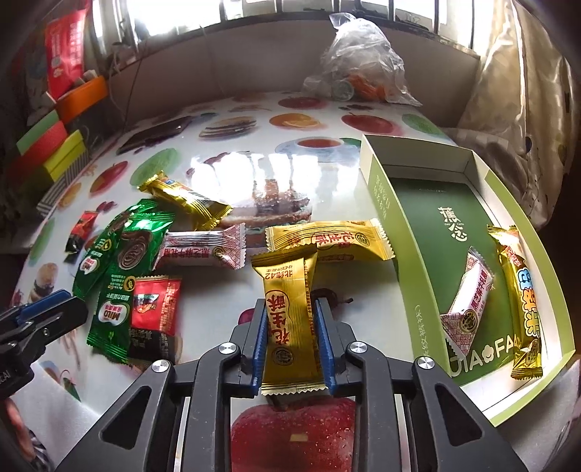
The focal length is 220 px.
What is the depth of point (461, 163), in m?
0.19
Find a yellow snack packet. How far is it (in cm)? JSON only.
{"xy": [340, 241], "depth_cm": 13.3}
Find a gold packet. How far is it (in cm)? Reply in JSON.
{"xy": [291, 364], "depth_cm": 9.9}
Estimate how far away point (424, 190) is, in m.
0.18
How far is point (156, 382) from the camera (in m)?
0.06
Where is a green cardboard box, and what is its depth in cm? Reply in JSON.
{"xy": [424, 187], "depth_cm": 18.7}
